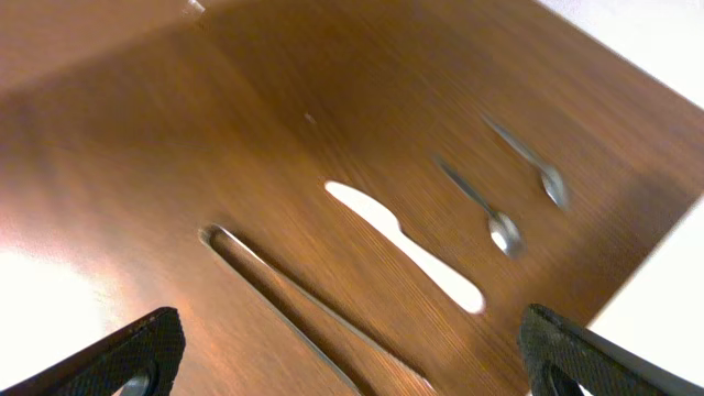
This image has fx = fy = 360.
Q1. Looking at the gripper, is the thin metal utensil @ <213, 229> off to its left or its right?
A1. left

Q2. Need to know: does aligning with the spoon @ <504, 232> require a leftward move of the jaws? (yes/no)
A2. no

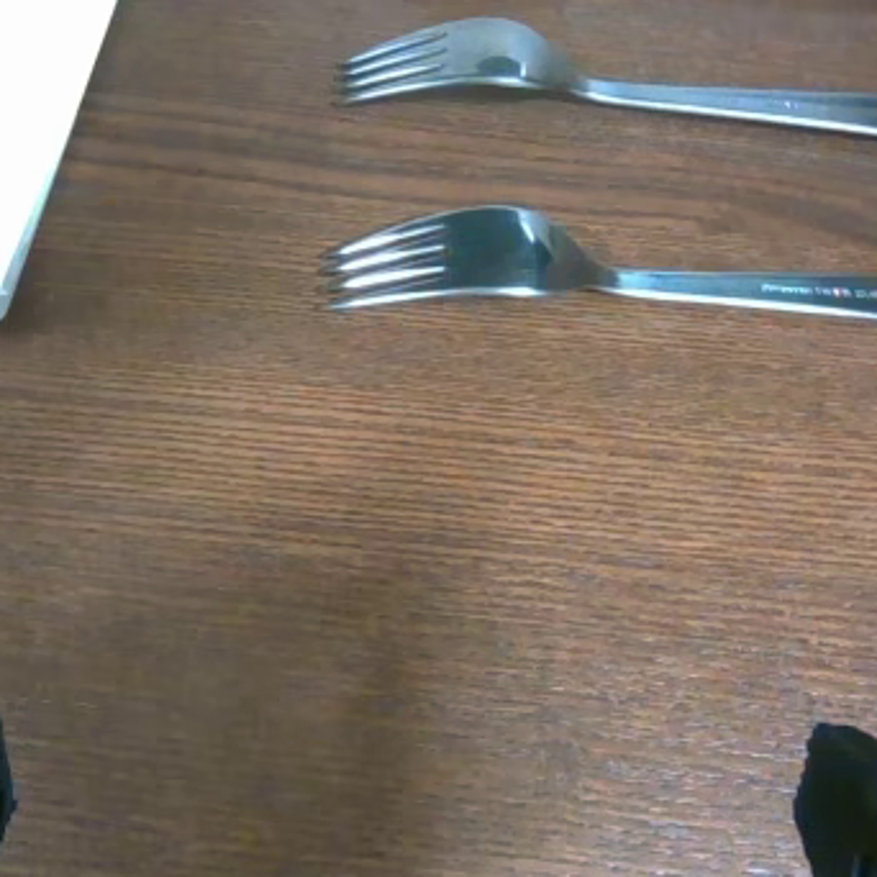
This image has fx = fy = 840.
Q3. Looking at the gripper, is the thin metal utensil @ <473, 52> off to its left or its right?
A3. right

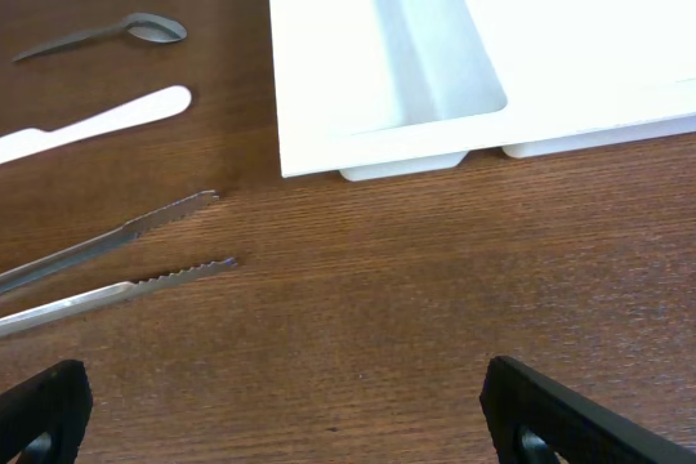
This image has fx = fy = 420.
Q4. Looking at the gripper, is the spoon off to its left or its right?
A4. left

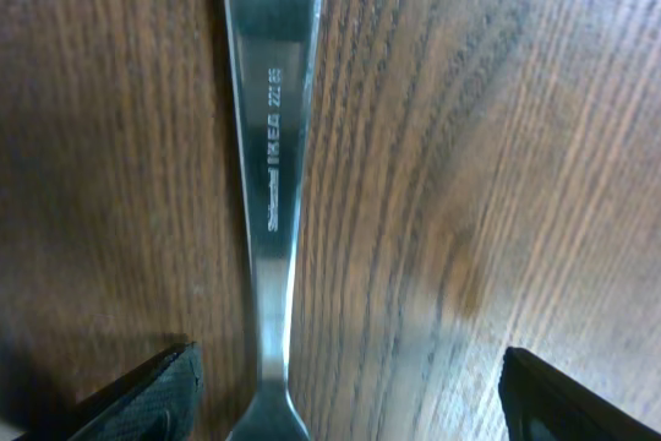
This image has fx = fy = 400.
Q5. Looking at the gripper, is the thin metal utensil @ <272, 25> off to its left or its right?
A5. left

